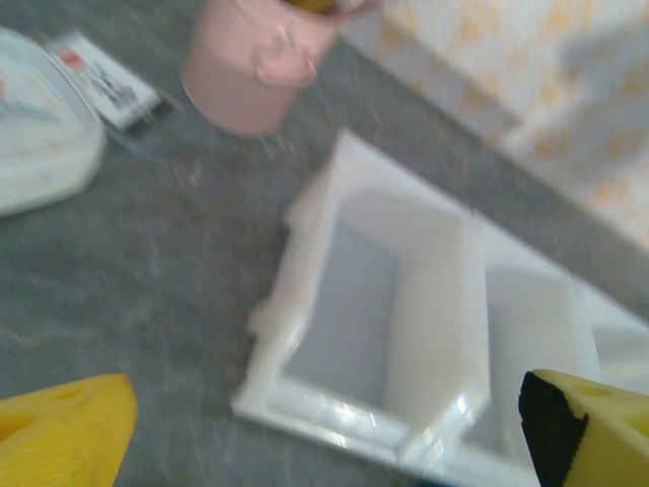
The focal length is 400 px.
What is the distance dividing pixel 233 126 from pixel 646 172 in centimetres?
62.0

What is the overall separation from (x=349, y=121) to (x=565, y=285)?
0.835 feet

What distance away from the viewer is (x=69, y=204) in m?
0.236

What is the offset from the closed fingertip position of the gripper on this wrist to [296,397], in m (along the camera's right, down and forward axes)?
(-0.014, 0.048, 0.123)

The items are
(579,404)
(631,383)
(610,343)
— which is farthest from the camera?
(610,343)

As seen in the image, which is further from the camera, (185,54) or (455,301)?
(185,54)

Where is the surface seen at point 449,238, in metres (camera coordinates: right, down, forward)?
(0.100, -0.004, 0.305)

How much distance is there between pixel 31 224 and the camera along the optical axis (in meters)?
0.221

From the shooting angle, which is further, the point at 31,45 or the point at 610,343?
the point at 610,343

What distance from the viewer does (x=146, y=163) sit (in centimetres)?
27.4

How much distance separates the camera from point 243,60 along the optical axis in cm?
27.2

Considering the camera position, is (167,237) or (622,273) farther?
(622,273)

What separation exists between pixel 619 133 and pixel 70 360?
0.679 meters

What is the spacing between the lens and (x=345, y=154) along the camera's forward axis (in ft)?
0.863

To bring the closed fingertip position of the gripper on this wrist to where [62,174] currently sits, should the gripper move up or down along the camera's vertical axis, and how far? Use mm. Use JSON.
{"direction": "up", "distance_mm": 73}

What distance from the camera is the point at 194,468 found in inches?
8.27

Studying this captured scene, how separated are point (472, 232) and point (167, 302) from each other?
0.713 feet

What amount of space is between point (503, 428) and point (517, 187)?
0.338 meters

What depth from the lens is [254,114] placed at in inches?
12.36

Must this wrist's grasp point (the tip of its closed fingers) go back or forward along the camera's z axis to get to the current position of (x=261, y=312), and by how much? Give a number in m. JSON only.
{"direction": "forward", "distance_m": 0.166}

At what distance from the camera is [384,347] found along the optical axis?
0.307 m

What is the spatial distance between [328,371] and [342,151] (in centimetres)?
14.9

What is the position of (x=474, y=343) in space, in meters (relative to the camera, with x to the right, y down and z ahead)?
(0.095, 0.061, 0.245)

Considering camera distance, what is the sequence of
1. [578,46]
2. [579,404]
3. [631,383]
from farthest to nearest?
[578,46], [631,383], [579,404]

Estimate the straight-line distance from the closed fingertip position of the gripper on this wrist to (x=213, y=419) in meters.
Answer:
0.159

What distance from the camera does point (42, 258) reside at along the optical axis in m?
0.217

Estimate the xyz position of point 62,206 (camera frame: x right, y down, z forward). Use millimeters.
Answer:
(-152, -22, 234)
